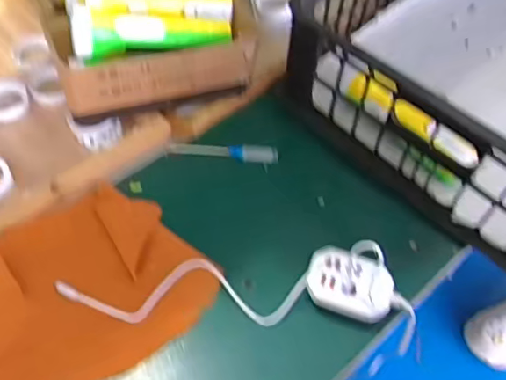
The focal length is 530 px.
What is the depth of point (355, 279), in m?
0.463
